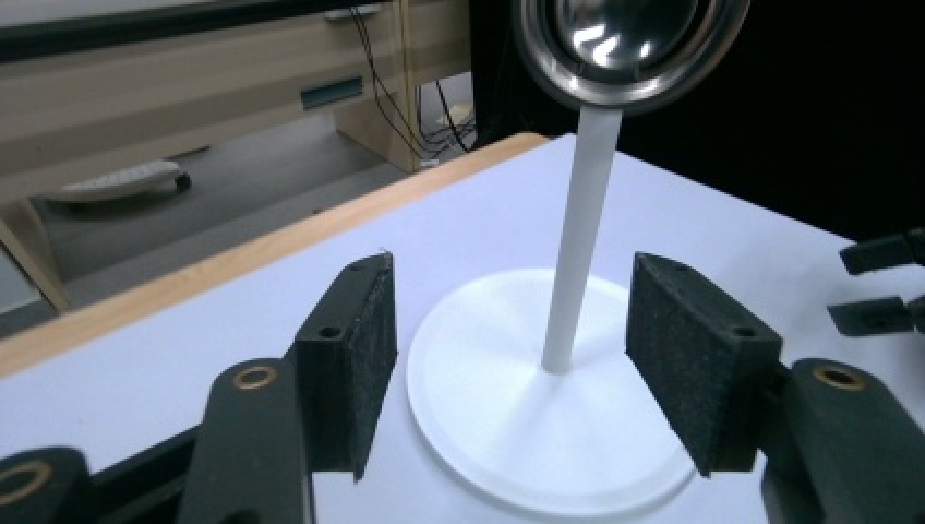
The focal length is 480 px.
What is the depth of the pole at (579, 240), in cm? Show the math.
Physical span ≈ 2.0 cm
Edges: (560, 238), (595, 243)
Apparent span = √((595 − 560)² + (243 − 238)²) = 35 px
Distance = focal length × physical span ÷ apparent span = 480 × 2.0 ÷ 35 = 27.4 cm
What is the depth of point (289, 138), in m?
2.065
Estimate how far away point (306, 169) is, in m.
1.858
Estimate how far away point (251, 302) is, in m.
0.405
